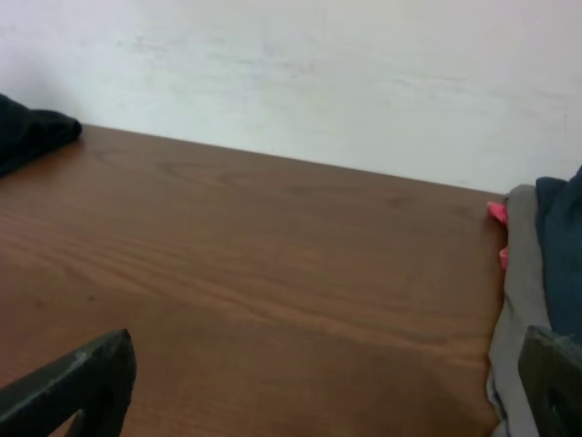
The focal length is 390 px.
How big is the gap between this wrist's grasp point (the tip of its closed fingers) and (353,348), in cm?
23.2

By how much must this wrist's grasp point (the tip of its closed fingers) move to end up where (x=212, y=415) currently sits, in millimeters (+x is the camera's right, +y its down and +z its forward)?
(-58, 94, 166)

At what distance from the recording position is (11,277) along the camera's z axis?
366 mm

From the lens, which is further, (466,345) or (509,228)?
(509,228)

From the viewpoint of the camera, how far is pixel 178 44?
59.4 cm

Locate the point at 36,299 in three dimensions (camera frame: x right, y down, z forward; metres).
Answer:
(-0.210, 0.067, 0.344)

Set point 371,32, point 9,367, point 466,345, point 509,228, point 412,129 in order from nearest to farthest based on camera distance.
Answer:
point 9,367 < point 466,345 < point 509,228 < point 371,32 < point 412,129

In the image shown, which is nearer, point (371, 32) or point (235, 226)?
point (235, 226)

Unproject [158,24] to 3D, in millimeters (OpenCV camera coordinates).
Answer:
(-193, -283, 589)

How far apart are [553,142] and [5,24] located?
85.3 centimetres

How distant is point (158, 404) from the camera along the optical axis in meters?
0.266

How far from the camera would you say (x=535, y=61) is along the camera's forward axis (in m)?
0.472

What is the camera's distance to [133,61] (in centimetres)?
62.8

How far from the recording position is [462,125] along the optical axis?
1.755ft

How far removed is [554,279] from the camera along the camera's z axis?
1.095 ft

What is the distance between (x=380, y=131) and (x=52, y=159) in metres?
0.467

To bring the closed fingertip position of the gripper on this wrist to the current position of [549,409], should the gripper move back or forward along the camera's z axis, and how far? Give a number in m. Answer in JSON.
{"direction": "back", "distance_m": 0.017}

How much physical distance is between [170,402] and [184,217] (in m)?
0.238

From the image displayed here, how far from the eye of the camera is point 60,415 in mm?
75

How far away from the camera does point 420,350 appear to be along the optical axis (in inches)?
12.30

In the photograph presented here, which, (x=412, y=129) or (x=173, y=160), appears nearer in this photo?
(x=412, y=129)

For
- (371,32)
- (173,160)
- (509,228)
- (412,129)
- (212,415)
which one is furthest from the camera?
(173,160)

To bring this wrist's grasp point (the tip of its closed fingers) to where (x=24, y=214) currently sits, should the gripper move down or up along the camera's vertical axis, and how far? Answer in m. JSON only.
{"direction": "up", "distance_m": 0.039}

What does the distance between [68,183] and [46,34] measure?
296 mm

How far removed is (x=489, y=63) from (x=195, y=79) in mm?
422

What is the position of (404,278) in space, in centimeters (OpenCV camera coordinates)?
(11.5, 6.1, 39.0)

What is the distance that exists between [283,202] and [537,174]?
368 millimetres
